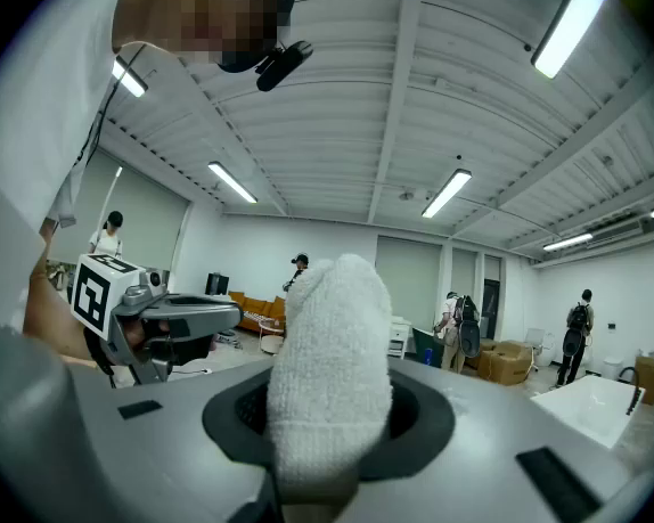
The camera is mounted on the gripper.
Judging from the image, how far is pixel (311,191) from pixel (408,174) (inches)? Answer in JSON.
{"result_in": 70.3}
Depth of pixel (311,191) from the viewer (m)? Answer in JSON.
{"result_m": 3.227}
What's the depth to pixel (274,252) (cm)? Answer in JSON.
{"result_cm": 411.9}
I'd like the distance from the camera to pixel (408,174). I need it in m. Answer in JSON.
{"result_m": 2.233}
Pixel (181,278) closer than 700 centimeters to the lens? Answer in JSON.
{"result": true}
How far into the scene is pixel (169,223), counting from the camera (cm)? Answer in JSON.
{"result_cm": 306.7}
